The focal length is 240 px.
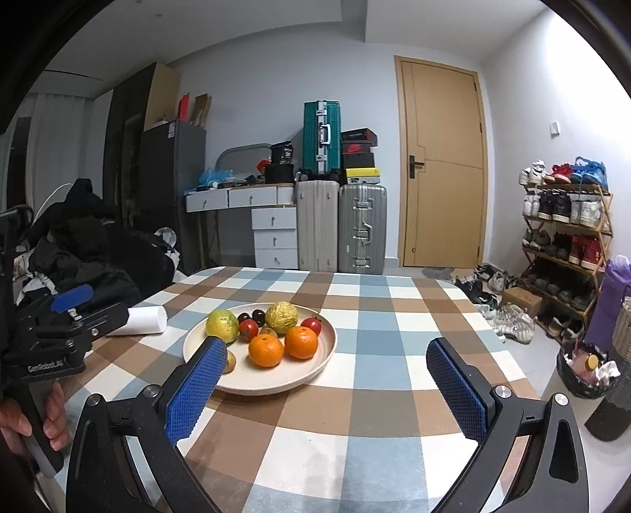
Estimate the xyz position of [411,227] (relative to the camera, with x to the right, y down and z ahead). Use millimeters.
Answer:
(832, -444, 2241)

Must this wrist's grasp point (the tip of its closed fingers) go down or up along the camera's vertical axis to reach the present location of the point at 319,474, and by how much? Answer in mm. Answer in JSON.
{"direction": "down", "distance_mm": 118}

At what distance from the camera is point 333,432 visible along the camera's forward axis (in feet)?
0.593

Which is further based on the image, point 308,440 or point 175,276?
point 175,276

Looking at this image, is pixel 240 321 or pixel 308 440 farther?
pixel 240 321

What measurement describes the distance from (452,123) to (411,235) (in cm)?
129.9

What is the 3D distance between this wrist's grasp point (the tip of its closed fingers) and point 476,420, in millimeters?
88

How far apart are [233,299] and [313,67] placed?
8.253 feet

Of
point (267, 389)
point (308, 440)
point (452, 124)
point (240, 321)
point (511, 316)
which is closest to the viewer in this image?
point (308, 440)

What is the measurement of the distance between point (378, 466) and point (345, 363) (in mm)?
146

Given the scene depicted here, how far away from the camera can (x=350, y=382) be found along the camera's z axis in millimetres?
248

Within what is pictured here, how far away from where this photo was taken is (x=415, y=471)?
132mm

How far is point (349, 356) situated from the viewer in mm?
296

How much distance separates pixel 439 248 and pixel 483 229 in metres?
0.568

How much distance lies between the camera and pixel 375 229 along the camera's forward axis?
1.729m

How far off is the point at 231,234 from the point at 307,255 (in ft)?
3.202

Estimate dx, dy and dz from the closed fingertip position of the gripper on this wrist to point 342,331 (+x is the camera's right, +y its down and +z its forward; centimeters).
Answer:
(2.3, 5.1, 22.8)

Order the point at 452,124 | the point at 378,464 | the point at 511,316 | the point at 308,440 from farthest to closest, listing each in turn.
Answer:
1. the point at 452,124
2. the point at 511,316
3. the point at 308,440
4. the point at 378,464

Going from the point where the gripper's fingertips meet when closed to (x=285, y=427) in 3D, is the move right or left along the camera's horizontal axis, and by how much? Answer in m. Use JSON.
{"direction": "left", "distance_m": 0.038}

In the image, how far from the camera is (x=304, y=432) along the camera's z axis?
180 millimetres

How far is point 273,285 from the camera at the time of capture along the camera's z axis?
1.786ft

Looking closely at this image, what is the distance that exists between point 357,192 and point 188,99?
209.6 cm

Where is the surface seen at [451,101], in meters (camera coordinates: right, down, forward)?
(1.306, -1.790, 1.794)

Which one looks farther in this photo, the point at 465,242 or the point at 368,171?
the point at 465,242

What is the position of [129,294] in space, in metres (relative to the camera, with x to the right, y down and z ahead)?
(-0.570, 0.063, 0.524)

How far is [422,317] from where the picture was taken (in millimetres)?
393

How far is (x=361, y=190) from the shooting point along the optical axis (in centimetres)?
165.7
